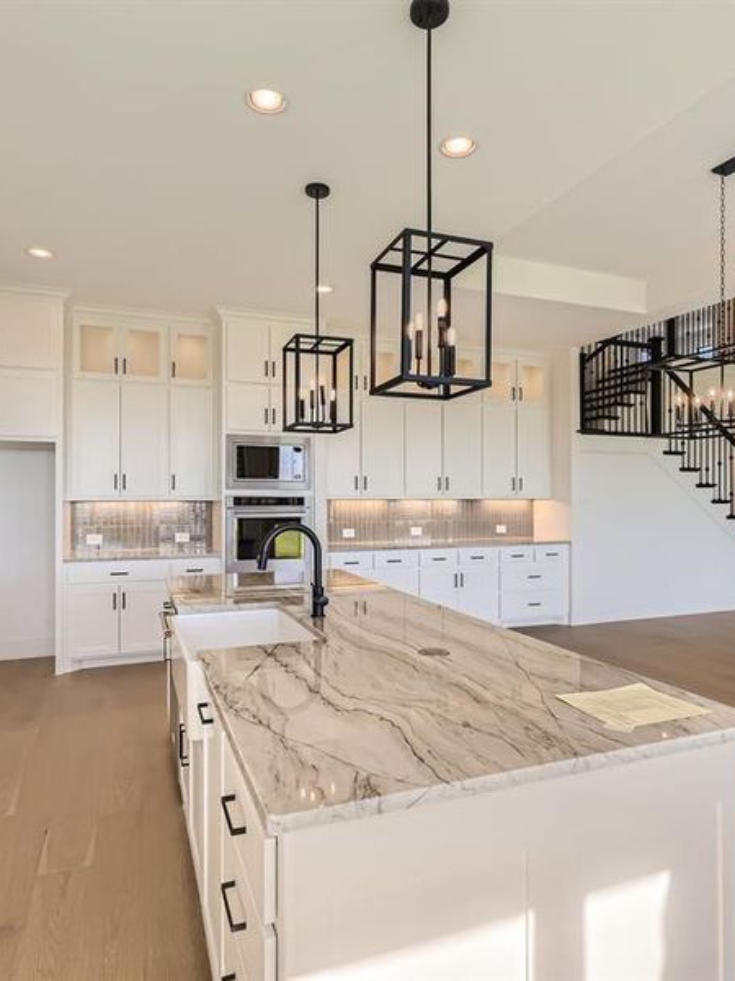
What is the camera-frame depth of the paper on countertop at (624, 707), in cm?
146.1
